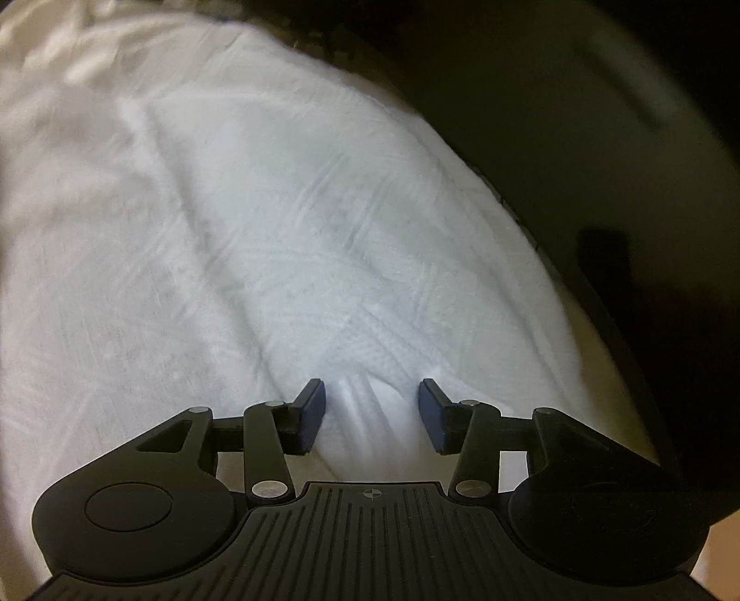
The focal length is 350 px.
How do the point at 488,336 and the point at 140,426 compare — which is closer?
the point at 140,426

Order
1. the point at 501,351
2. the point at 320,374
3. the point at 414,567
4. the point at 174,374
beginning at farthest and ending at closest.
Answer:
the point at 501,351 → the point at 320,374 → the point at 174,374 → the point at 414,567

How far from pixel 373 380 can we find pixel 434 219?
0.399ft

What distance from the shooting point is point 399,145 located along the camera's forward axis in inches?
9.89

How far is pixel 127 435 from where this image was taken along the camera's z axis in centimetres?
11.1

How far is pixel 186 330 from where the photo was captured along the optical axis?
0.15 metres

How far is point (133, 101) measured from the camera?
18.9 cm

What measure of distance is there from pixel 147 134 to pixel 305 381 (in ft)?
0.67

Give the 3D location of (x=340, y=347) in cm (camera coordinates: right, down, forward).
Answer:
(-1.7, 2.0, 17.2)

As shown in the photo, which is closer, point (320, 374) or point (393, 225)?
point (320, 374)

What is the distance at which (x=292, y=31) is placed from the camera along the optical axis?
1.200 ft

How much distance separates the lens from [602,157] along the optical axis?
0.705ft

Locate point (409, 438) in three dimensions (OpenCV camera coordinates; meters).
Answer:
(0.018, 0.064, 0.161)

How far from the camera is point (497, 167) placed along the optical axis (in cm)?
28.0

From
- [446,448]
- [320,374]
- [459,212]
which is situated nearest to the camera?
[446,448]

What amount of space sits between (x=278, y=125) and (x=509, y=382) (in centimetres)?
23.6

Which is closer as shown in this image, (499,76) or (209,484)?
(209,484)

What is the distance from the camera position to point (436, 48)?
276mm

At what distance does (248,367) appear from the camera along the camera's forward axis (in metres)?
0.15

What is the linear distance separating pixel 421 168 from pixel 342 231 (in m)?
0.10

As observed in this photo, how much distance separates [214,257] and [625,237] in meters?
0.29

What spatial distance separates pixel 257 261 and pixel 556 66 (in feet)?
0.95

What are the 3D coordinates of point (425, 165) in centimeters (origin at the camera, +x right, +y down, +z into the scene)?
(4.0, -11.0, 25.2)
